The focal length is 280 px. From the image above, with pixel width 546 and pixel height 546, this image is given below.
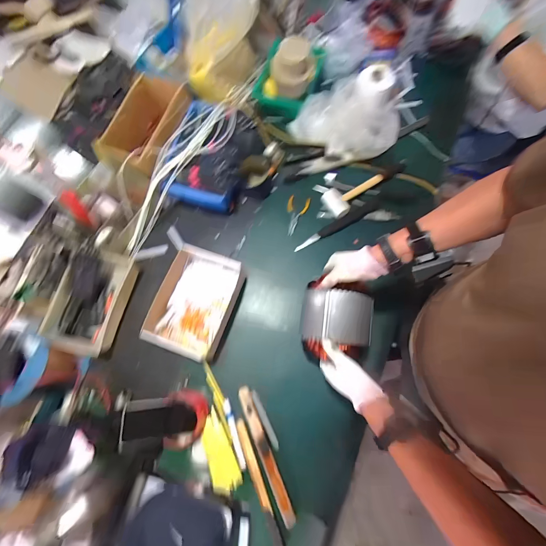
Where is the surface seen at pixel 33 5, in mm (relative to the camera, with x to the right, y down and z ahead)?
(-908, -1013, 1053)

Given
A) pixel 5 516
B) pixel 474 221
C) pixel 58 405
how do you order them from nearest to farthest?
pixel 474 221
pixel 5 516
pixel 58 405

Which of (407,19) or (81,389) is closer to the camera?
(81,389)

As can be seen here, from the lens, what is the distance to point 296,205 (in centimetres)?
81.2

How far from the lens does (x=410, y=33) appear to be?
0.989 metres

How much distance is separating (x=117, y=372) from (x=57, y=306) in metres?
0.234

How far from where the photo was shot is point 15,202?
0.790 metres

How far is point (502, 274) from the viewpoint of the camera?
0.973ft

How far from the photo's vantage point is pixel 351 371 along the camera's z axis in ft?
1.581

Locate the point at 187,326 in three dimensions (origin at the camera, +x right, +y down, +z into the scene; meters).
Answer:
(-0.218, 0.137, 0.710)

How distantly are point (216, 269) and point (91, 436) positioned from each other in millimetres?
505

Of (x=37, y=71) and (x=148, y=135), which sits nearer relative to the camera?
(x=148, y=135)

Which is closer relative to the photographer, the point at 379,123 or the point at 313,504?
the point at 313,504

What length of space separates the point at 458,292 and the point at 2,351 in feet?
2.763

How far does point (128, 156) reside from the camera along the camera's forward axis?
72.9 centimetres

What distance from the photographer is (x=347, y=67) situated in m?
0.997

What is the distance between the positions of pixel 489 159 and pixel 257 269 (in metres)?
1.148

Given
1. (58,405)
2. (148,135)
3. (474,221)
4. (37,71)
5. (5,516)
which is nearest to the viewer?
(474,221)

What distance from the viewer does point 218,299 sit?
29.03 inches

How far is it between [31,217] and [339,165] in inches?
36.80

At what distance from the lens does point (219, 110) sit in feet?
2.408

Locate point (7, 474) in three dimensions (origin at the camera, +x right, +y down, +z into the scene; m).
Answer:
(-0.530, 0.402, 0.556)

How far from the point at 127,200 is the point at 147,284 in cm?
23.6
